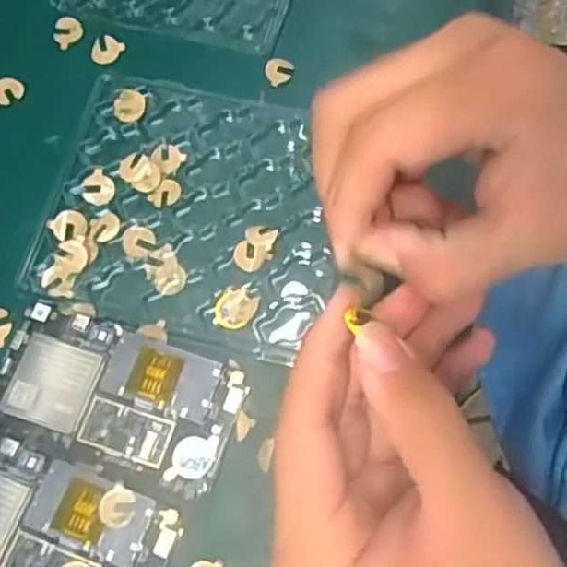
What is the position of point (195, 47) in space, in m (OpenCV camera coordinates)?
(-0.054, -0.148, 0.427)

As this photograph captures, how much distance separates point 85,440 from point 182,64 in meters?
0.221

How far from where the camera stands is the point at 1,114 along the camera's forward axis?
43.0 centimetres

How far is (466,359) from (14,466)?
244 mm

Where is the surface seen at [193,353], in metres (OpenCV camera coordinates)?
(-0.046, 0.035, 0.384)

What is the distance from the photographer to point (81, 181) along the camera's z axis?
411 mm

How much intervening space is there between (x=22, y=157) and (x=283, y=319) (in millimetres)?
184

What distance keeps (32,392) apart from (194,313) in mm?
89

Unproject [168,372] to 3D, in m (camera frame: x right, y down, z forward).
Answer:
(-0.059, 0.044, 0.381)

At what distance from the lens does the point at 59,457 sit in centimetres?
37.7

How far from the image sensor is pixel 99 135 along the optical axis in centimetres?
41.8

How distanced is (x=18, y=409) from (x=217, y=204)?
147mm

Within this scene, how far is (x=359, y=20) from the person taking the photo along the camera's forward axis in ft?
1.428

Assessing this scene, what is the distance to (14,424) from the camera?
0.382 metres

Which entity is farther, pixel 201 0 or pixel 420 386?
pixel 201 0

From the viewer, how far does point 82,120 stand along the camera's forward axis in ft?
1.382

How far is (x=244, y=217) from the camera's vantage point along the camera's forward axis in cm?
39.7

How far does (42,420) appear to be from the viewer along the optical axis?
38.1 centimetres

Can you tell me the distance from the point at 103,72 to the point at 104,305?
0.145 metres
